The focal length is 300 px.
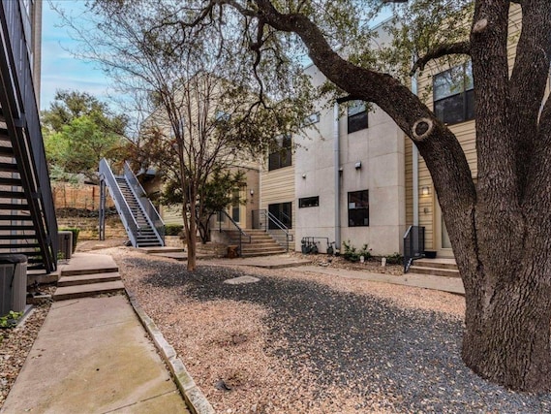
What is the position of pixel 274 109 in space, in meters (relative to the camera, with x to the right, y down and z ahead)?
(-0.01, -2.61, 7.93)

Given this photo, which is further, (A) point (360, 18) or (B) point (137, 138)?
(B) point (137, 138)

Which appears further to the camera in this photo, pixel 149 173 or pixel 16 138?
pixel 149 173

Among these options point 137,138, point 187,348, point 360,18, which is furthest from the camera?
point 137,138

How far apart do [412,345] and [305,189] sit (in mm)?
9320

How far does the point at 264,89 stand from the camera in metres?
7.87

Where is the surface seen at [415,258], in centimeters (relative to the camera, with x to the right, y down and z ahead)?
(410, 150, 852)

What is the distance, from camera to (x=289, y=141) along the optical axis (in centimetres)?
1026

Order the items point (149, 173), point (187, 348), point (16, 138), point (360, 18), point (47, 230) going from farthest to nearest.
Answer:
point (149, 173)
point (360, 18)
point (47, 230)
point (16, 138)
point (187, 348)

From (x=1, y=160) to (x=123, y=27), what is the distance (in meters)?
3.65

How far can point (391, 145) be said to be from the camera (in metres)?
9.29

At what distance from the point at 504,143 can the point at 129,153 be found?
335 inches

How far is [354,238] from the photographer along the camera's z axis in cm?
1023

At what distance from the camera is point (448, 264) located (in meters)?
7.44

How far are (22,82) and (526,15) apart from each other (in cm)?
588

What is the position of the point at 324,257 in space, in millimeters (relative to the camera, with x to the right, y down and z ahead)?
(1803, 1824, 10700)

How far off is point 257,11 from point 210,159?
3.45 metres

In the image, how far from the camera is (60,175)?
16807 mm

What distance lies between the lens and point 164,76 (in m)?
6.84

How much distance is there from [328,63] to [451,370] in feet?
11.7

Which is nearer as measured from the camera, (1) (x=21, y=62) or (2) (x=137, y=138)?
(1) (x=21, y=62)

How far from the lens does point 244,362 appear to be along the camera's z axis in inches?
112

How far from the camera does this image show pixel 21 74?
4.06 m
